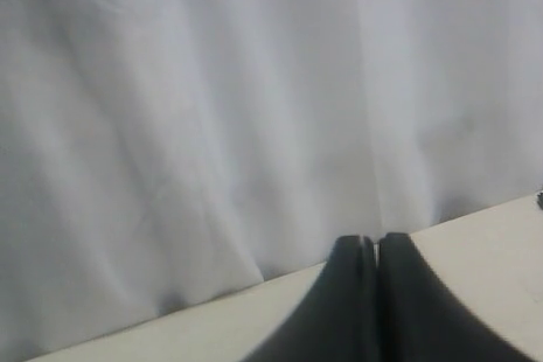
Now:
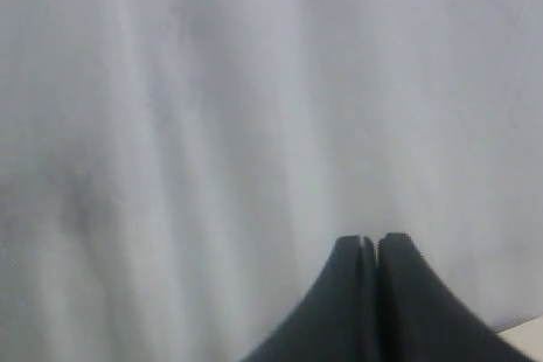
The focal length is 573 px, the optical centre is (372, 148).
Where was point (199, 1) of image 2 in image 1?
out of view
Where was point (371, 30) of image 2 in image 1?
out of view
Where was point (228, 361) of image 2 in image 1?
[273, 204]
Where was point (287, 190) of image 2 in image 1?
out of view
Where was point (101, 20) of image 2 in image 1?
out of view
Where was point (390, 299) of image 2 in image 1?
on the gripper
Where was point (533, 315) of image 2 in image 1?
out of view
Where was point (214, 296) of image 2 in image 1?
[251, 133]
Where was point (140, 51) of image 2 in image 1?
out of view
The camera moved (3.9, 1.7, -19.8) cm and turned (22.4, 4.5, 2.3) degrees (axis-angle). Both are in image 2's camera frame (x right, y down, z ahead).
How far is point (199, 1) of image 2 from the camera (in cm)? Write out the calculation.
Match in image 1: out of view, so can't triangulate
Estimated depth ~ 60.1 cm
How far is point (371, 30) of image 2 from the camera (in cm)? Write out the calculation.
Match in image 1: out of view, so can't triangulate
Estimated depth ~ 68.1 cm
